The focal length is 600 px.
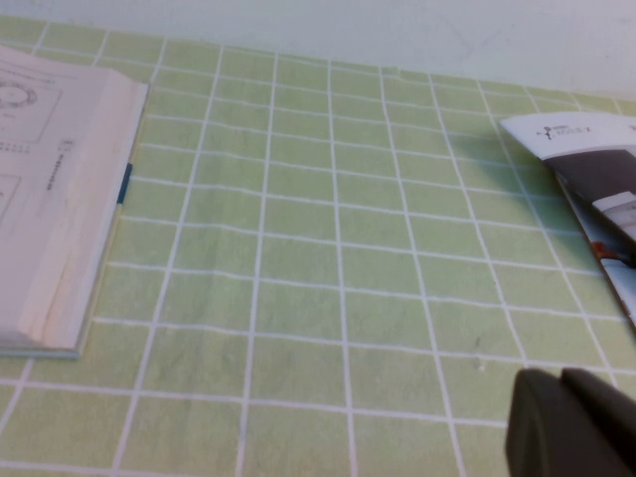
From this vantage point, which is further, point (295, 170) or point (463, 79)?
point (463, 79)

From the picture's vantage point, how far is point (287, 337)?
0.322 metres

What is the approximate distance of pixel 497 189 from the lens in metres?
0.468

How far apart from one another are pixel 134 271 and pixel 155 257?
1.6cm

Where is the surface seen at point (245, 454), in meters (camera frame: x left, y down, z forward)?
(0.032, 0.090, 0.269)

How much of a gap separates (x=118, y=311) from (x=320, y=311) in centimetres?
10.8

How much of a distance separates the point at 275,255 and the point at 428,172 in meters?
0.164

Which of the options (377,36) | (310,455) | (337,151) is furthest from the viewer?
(377,36)

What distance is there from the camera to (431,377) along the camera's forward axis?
322 mm

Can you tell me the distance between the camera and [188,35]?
0.550 metres

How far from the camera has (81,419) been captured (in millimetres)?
266

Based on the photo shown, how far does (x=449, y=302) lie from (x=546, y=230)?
12.3cm

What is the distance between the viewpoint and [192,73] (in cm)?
51.1

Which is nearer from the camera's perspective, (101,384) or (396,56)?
(101,384)

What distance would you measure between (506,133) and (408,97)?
92mm

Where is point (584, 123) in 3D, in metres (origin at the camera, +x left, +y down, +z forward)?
(-0.232, -0.111, 0.526)

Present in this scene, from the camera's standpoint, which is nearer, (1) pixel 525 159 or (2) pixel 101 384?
(2) pixel 101 384

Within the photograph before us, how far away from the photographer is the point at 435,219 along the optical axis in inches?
16.73

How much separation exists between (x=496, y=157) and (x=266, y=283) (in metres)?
0.255

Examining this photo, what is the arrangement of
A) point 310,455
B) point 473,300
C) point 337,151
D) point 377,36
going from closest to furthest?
1. point 310,455
2. point 473,300
3. point 337,151
4. point 377,36

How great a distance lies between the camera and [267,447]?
274 millimetres

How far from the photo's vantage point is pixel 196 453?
0.265 meters

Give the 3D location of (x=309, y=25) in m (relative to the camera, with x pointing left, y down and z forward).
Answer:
(0.007, -0.206, 0.552)
